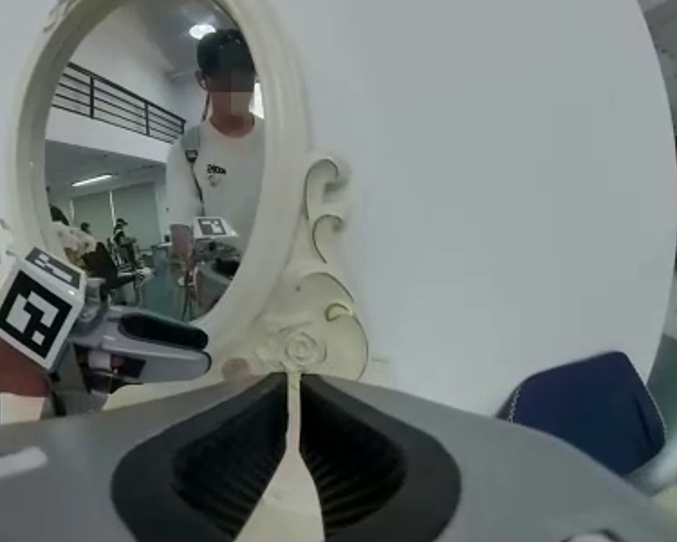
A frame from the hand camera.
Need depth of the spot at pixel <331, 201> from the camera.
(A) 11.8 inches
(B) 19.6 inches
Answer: A
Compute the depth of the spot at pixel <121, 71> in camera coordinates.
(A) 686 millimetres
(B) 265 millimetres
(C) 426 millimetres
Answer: B
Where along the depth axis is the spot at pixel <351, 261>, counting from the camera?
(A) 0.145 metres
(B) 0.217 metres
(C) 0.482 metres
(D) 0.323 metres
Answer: D
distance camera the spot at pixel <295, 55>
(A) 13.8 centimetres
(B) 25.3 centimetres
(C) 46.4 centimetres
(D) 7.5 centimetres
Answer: B
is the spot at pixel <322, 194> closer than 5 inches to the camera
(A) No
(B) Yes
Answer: A
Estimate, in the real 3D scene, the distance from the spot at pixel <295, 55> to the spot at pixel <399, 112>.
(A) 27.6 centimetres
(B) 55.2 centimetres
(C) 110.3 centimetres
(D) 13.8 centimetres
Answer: D
